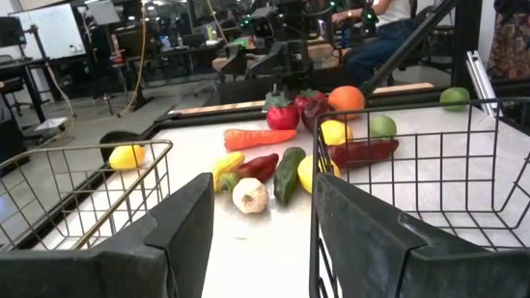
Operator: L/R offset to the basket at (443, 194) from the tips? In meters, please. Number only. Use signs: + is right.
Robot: 0.251
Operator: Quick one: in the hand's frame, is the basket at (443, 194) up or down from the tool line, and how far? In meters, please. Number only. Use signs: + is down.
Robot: 0.149
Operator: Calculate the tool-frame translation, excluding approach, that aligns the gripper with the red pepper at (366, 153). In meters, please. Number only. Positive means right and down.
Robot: (0.190, 0.138)
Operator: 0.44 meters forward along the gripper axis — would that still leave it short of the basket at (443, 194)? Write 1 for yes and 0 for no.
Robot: 0
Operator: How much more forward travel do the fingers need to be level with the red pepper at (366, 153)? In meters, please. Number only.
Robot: 0.347
